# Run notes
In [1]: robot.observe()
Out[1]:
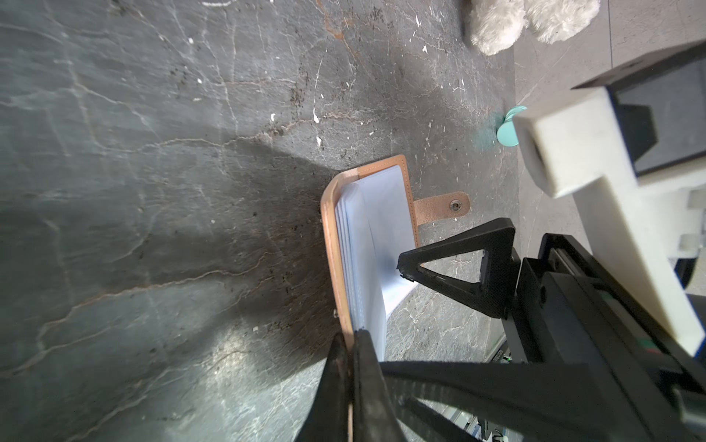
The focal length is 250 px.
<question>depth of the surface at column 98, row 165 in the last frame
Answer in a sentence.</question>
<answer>Along the camera's viewing axis, the surface at column 98, row 165 in the last frame is 8.0 centimetres out.</answer>
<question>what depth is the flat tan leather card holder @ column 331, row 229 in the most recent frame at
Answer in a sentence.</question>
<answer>The camera is separated from the flat tan leather card holder @ column 331, row 229 in the most recent frame by 8.5 centimetres.</answer>
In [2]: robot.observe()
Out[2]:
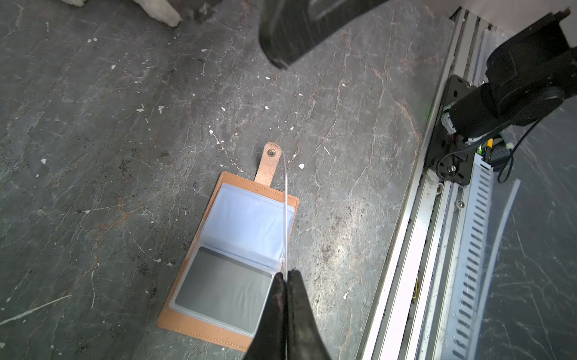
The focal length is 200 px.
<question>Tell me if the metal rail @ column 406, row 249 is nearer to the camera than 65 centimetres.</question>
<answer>yes</answer>
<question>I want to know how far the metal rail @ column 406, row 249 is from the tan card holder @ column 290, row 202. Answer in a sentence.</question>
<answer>Measured in 3D, the distance from the metal rail @ column 406, row 249 to the tan card holder @ column 290, row 202 is 16.8 centimetres.</answer>
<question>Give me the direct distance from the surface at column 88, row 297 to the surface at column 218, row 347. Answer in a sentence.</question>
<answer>The surface at column 88, row 297 and the surface at column 218, row 347 sit about 13.7 centimetres from each other.</answer>
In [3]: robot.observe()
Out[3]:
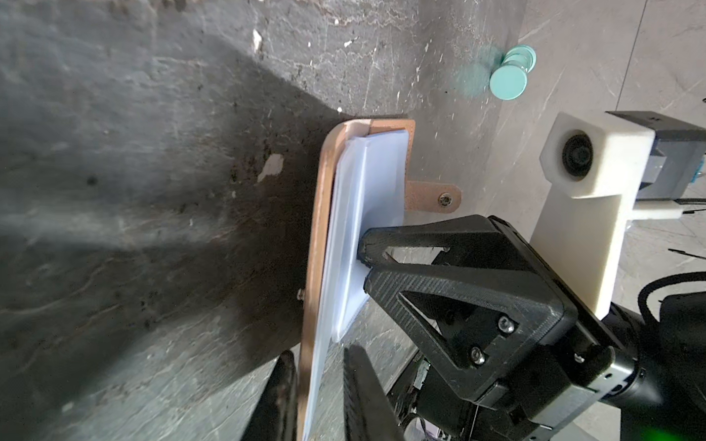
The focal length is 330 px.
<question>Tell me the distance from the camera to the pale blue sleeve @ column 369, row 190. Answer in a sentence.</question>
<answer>The pale blue sleeve @ column 369, row 190 has a depth from the camera of 15.9 centimetres.</answer>
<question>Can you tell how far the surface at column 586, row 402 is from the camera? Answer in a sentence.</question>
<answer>Measured from the camera, the surface at column 586, row 402 is 16.7 centimetres away.</answer>
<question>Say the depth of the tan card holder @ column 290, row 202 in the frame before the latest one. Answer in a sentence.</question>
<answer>In camera coordinates, the tan card holder @ column 290, row 202 in the frame before the latest one has a depth of 25.8 centimetres.</answer>
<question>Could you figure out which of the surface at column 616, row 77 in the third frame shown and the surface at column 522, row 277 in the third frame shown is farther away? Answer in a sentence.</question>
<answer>Between the surface at column 616, row 77 in the third frame shown and the surface at column 522, row 277 in the third frame shown, the one lying at greater depth is the surface at column 616, row 77 in the third frame shown.</answer>
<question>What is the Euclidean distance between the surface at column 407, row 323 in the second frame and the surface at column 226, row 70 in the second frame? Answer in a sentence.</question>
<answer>The surface at column 407, row 323 in the second frame and the surface at column 226, row 70 in the second frame sit about 40.1 centimetres from each other.</answer>
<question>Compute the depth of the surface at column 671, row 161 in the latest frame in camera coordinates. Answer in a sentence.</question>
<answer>The camera sees the surface at column 671, row 161 in the latest frame at a depth of 13.9 centimetres.</answer>
